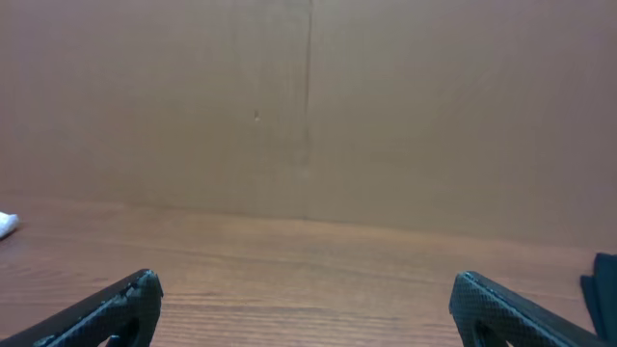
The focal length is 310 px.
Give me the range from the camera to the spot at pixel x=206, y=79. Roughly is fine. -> roughly 61 cm
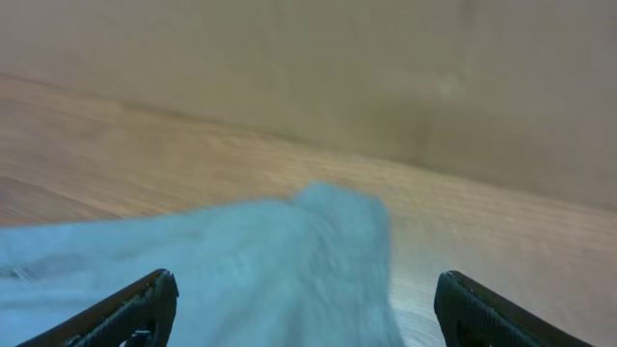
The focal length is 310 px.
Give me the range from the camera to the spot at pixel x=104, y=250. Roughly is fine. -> roughly 33 cm
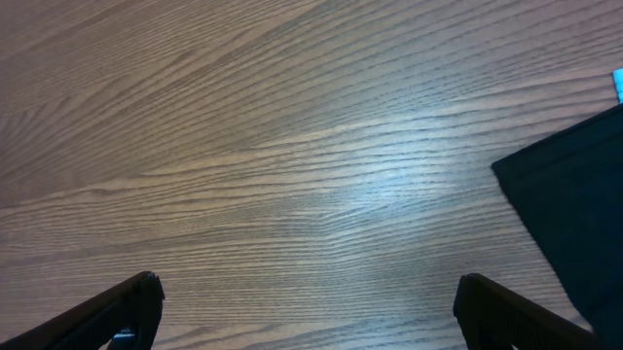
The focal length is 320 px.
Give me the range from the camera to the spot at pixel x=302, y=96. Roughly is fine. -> roughly 29 cm
